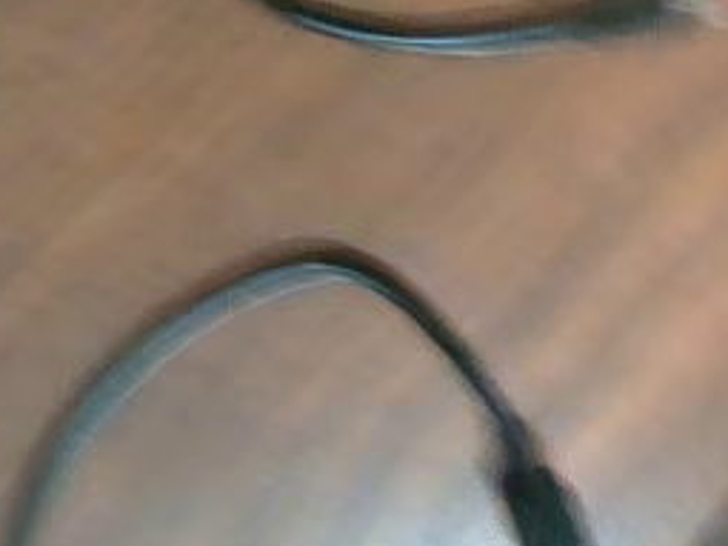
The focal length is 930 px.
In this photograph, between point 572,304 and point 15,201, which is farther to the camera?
point 572,304

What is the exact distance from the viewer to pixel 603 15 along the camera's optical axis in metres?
0.21

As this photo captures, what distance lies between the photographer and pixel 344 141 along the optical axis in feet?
0.66

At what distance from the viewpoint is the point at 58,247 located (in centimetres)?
19.4

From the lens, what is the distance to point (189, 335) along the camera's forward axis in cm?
20.0

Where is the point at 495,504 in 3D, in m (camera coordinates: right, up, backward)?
(0.030, -0.053, -0.216)

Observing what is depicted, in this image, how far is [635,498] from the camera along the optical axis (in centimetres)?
22.2

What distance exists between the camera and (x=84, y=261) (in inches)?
7.67

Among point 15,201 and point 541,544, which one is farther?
point 541,544

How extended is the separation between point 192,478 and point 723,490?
0.13 meters

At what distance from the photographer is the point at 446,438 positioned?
8.37 inches

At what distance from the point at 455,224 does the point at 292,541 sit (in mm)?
80

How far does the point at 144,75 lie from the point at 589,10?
99 millimetres

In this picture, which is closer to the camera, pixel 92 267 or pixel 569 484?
pixel 92 267

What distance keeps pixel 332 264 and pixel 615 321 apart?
0.07 metres

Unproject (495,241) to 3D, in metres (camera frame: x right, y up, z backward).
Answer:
(0.029, 0.007, -0.210)

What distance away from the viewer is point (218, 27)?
7.67 inches

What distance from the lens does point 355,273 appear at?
0.673 feet

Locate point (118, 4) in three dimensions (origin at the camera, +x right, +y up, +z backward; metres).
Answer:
(-0.051, 0.056, -0.191)

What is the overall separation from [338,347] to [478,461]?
4.2 centimetres

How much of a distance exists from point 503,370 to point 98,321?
91 mm
